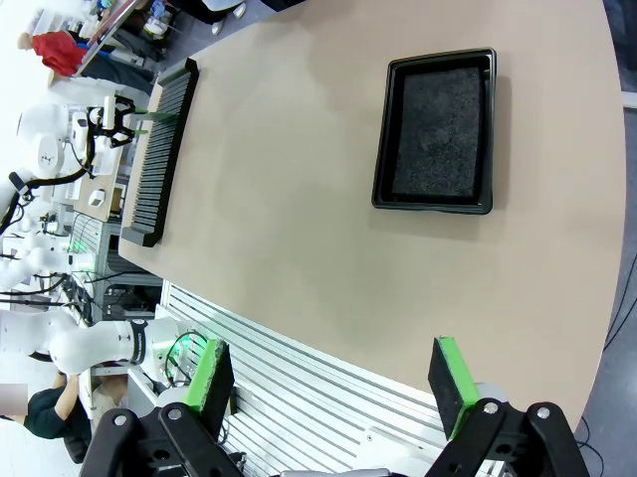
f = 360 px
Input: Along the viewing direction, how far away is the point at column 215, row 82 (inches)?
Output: approx. 29.0 in
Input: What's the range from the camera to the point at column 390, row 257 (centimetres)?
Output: approx. 41.3 cm
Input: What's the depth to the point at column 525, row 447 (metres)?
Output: approx. 0.080 m
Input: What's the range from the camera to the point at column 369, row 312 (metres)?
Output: approx. 0.423 m
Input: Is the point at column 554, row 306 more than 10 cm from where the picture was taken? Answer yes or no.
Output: yes
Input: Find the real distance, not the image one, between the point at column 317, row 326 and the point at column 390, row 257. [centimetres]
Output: approx. 14.1 cm
